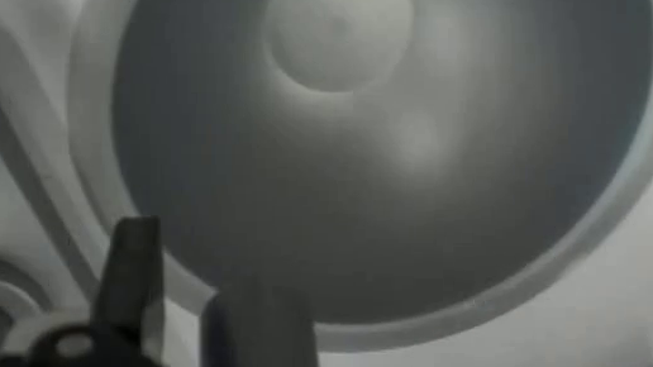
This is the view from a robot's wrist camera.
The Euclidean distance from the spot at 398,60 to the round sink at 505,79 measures 1.3in.
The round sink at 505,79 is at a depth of 10.7in.
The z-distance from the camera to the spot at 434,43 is 10.5in.
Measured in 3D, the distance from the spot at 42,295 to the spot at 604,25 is 6.8in.
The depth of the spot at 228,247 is 10.7in.
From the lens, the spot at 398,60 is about 10.5in away.
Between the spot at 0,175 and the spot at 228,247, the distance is 2.7in.
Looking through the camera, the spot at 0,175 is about 9.4in away.
